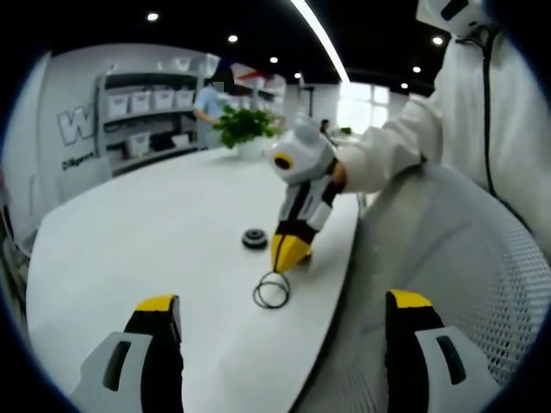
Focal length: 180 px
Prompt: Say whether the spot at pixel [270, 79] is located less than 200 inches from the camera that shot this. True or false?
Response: True.

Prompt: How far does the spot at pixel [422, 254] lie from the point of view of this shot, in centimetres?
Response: Its depth is about 15.9 centimetres.

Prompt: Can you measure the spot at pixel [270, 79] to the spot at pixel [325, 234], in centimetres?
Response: Around 458.6 centimetres, point to point.

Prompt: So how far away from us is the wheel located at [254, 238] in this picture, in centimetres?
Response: That's 29.7 centimetres.

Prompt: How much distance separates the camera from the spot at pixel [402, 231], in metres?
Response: I'd estimate 0.230 metres.

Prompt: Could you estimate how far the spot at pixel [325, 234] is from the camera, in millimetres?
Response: It's about 347 millimetres away.

